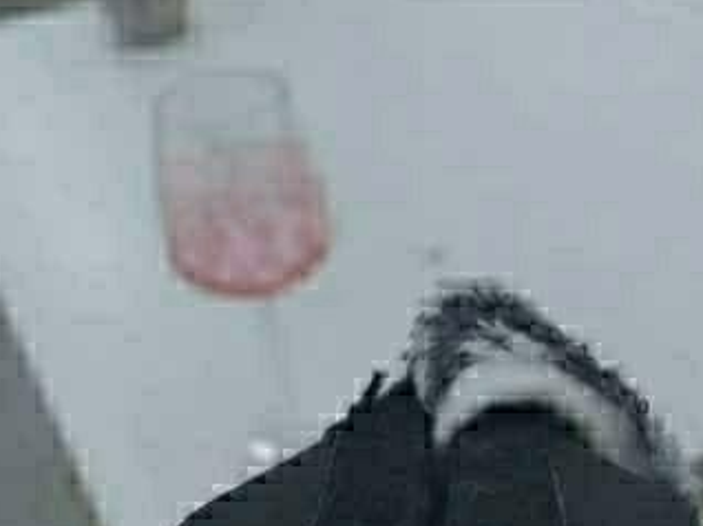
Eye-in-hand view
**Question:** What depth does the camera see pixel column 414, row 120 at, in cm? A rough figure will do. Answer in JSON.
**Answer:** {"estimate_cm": 108}

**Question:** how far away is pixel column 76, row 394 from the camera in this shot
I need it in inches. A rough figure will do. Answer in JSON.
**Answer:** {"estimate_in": 33}

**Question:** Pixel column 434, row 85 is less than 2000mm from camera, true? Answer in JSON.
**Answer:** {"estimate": true}

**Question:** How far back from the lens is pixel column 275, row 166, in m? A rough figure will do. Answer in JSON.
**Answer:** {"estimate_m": 0.63}

